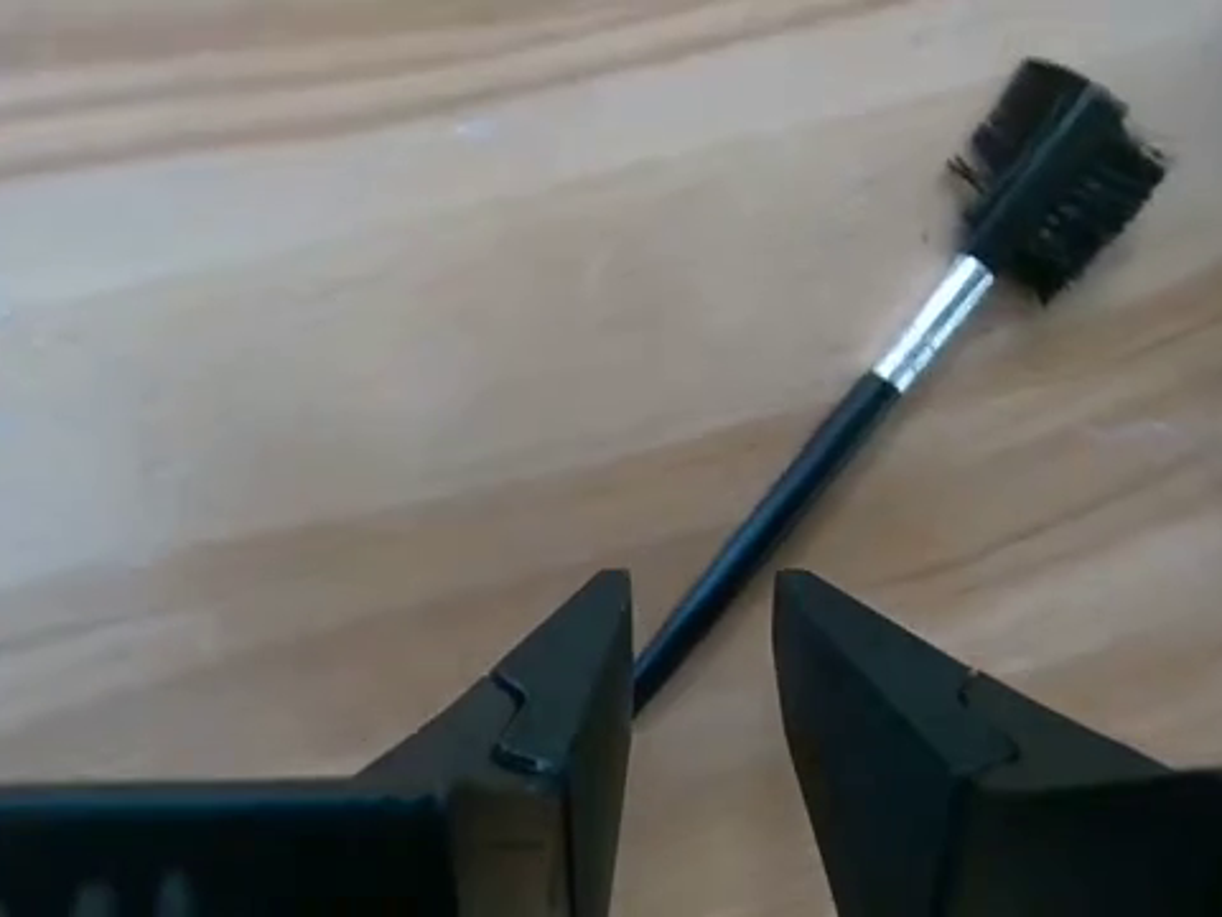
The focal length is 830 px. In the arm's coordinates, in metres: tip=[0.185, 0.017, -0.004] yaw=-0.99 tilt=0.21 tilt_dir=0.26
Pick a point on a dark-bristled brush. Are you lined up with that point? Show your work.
Dark-bristled brush: at (1022, 199)
Where the gripper would land: (703, 571)
Gap right in the picture: about 0.046 m
Gap up in the picture: about 0.054 m
Picture right, in the arm's axes = (cos(yaw), sin(yaw)) = (cos(-0.99), sin(-0.99)) = (0.549, -0.836)
Picture up, in the arm's axes = (-sin(yaw), cos(yaw)) = (0.836, 0.549)
Move = gap right * picture right + gap up * picture up = 0.046 * (0.549, -0.836) + 0.054 * (0.836, 0.549) = (0.070, -0.009) m
Goal = tip + move = (0.185, 0.017) + (0.070, -0.009) = (0.255, 0.008) m
Distance to move = sqrt(0.070^2 + (-0.009)^2) = 0.071 m
Lined up (within 0.02 m)? 0.071 >= 0.02, so no
